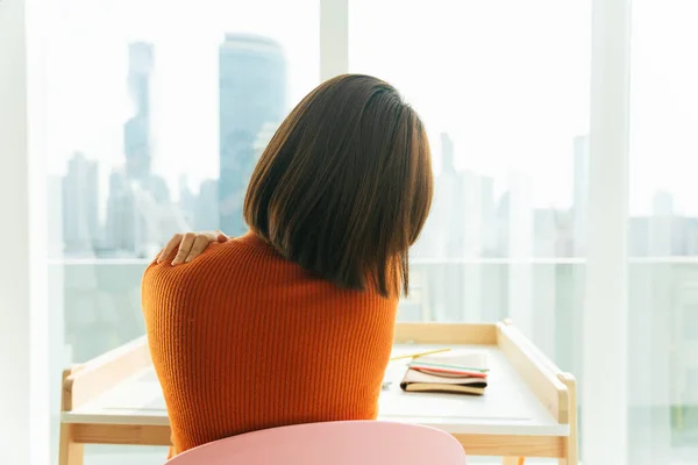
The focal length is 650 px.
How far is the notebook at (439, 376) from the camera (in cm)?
125.6
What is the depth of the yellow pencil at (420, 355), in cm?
151.5
